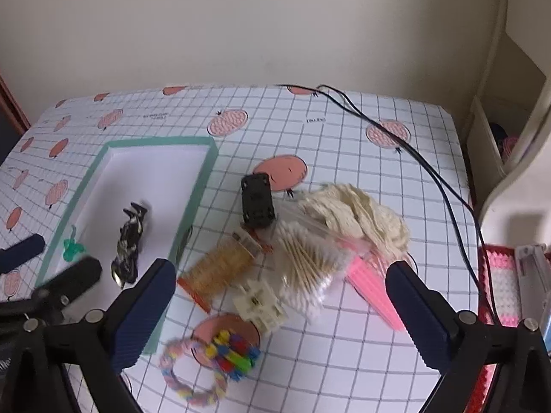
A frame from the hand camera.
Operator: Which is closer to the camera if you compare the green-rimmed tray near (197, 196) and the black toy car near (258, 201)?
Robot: black toy car
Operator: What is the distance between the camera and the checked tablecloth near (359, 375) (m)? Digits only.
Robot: 0.174
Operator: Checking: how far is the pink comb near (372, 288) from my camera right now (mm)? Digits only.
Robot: 212
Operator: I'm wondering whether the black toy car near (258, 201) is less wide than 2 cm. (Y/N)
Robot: N
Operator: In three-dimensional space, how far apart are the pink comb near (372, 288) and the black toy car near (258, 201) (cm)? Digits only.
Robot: 15.6
